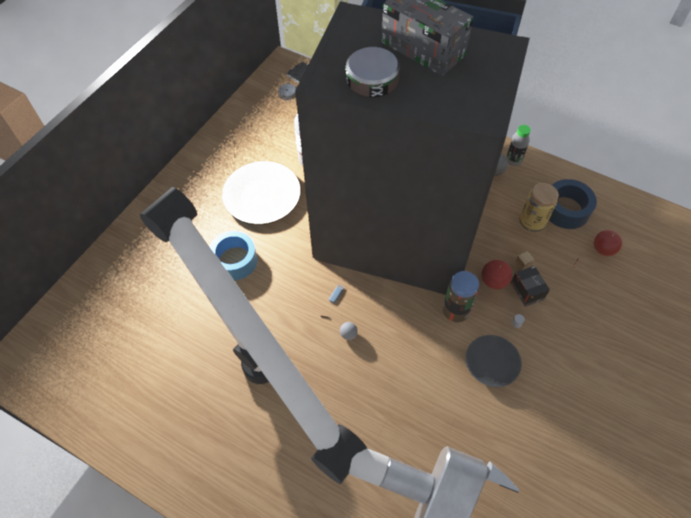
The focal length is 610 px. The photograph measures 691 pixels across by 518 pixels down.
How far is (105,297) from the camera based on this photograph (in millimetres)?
1374

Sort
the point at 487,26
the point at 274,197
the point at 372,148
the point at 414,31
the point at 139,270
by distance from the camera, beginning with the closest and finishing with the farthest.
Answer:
the point at 414,31 < the point at 372,148 < the point at 487,26 < the point at 139,270 < the point at 274,197

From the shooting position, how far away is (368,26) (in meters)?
1.066

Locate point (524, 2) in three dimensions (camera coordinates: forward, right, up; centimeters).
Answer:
(112.4, 32.8, 47.1)

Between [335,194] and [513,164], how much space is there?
0.594 meters

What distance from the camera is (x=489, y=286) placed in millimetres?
1353

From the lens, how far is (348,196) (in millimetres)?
1172

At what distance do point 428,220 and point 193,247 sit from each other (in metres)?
0.458

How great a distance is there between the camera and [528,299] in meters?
1.324

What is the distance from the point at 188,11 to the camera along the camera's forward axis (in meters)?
1.393

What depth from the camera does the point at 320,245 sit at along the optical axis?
1.359 meters

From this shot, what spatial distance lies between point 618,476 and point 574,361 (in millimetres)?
237

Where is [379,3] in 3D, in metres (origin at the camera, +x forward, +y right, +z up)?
(1.211, 0.067, 0.504)

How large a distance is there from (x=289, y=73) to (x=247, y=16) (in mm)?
196

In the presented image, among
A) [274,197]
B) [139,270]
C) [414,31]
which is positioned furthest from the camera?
[274,197]

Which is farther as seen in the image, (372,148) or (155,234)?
(372,148)

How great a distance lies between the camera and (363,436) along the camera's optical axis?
120.8 centimetres

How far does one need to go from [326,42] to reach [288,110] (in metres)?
0.637

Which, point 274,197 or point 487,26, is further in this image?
point 274,197

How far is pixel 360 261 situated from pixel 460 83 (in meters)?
0.494

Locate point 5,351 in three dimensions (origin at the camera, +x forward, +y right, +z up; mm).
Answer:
(1308, -725, -198)

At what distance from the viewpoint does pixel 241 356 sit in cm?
117.9
